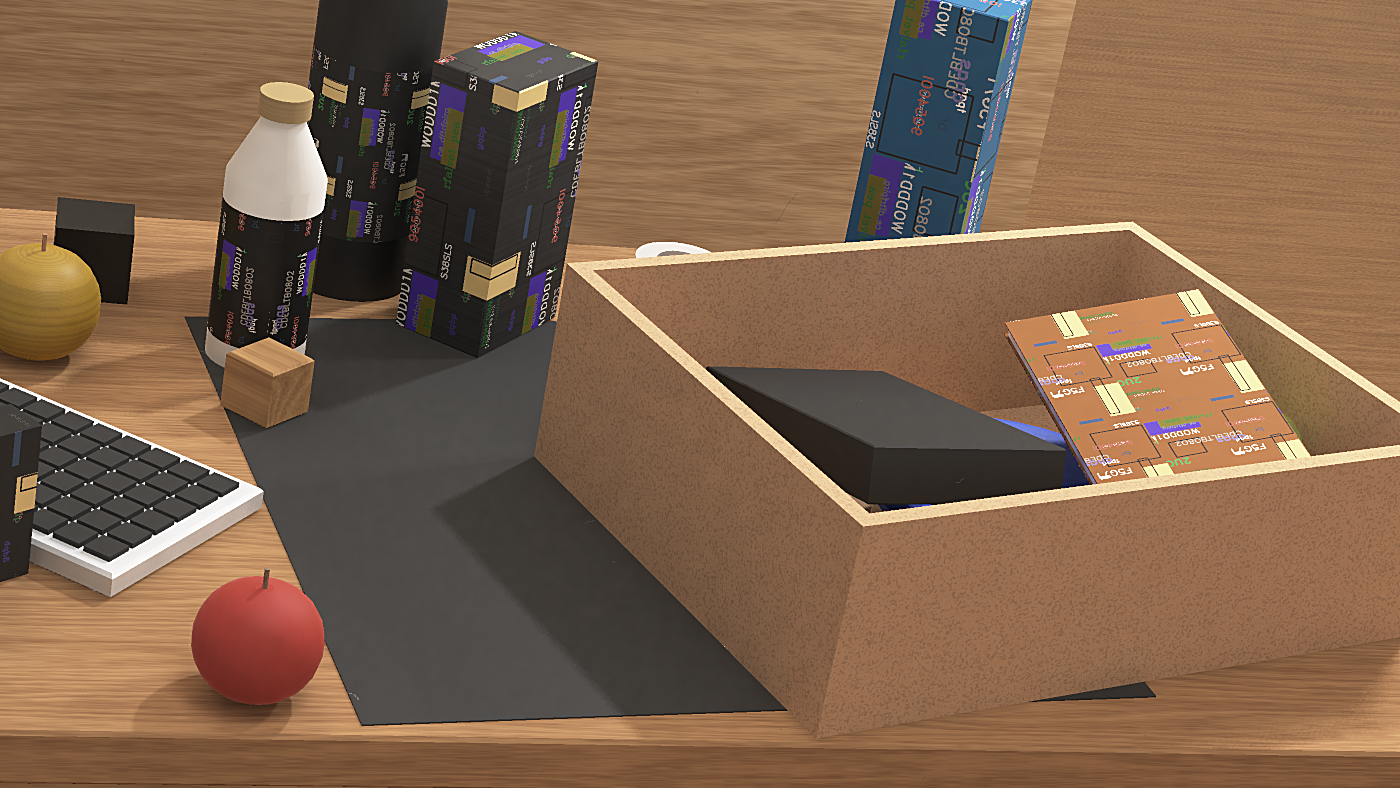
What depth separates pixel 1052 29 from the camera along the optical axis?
7.567 feet

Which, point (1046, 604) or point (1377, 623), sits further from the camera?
point (1377, 623)

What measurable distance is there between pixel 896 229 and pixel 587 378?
382 mm

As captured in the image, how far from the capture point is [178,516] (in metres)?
1.59

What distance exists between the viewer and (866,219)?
2.02 meters

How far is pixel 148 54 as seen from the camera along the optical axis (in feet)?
7.05

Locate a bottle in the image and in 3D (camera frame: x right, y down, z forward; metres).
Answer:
[268, 229], at (-0.242, -0.092, 1.752)

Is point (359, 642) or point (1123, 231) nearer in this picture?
point (359, 642)

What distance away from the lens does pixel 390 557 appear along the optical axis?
162.7 centimetres

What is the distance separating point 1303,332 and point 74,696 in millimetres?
3370

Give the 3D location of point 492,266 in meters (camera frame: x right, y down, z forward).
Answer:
(-0.122, -0.075, 1.837)

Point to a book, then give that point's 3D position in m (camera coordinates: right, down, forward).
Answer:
(1151, 389), at (0.251, -0.003, 1.738)

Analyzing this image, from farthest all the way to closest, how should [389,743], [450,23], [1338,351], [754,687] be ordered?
[1338,351], [450,23], [754,687], [389,743]

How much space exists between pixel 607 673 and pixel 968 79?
1.870 ft

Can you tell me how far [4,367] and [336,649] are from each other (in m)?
0.33

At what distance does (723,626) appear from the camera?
5.259 feet

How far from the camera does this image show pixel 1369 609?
171.9 centimetres

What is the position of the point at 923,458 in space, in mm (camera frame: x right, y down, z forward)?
(112, 32, 1559)

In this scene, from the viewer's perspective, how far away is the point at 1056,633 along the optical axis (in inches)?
62.77
